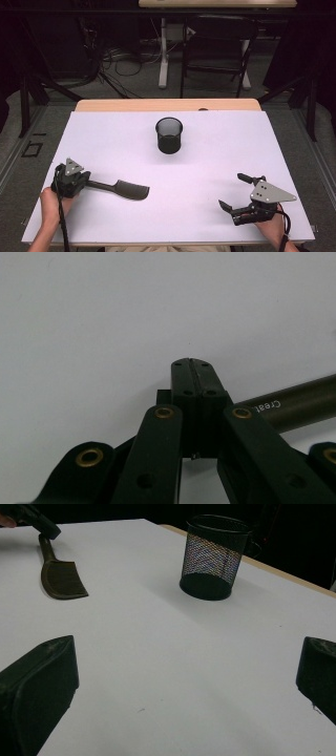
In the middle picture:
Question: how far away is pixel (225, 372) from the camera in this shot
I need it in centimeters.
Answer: Roughly 12.4 centimeters

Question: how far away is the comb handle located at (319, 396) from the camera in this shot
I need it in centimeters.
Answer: Roughly 9.9 centimeters

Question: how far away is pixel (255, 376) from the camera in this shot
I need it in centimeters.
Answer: Roughly 12.1 centimeters

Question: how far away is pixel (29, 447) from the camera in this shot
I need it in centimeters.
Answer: Roughly 12.3 centimeters

